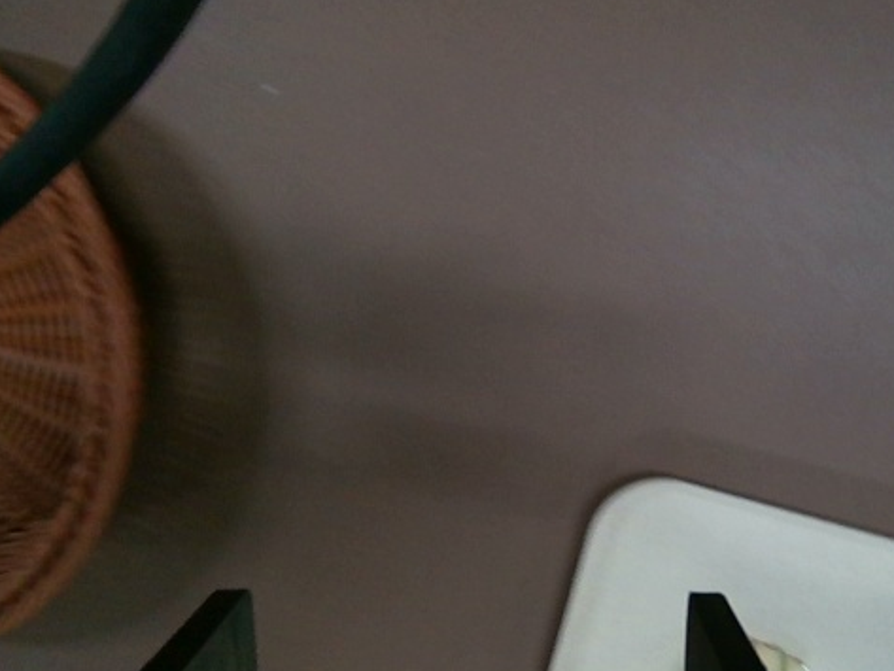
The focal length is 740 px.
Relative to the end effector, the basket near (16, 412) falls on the left.
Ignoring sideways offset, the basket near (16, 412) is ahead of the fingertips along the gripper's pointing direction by 188 millimeters.
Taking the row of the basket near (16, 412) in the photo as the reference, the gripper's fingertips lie below it.
